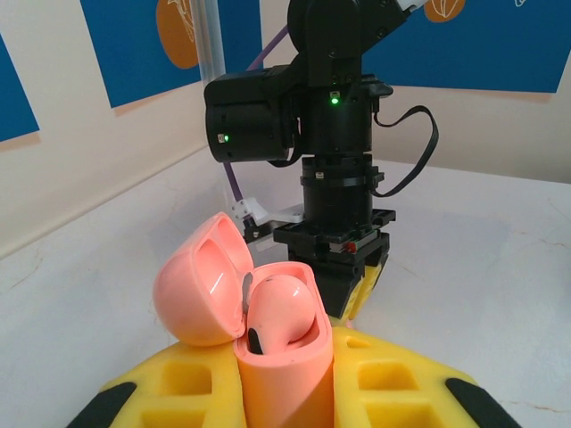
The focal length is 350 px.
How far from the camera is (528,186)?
54.9 centimetres

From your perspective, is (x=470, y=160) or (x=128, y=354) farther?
(x=470, y=160)

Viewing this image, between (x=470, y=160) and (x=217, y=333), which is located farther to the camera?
(x=470, y=160)

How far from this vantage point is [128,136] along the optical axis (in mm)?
629

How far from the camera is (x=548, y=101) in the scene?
0.563 metres

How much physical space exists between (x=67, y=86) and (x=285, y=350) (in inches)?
23.19

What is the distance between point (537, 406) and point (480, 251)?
191 millimetres

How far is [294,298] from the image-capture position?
73mm

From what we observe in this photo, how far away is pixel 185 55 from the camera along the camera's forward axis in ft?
2.361

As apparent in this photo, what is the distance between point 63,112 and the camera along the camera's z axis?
1.695ft

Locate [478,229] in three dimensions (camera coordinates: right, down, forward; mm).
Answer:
(250, 21, 453)

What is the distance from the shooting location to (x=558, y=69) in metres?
0.540

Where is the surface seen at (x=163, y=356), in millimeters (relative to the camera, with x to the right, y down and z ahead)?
(-24, 28, 70)

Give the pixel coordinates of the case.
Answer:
(285, 384)

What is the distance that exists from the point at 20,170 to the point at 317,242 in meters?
0.452

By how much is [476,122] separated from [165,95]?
58.7 centimetres

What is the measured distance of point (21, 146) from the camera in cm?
47.2

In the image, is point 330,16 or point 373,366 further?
point 330,16
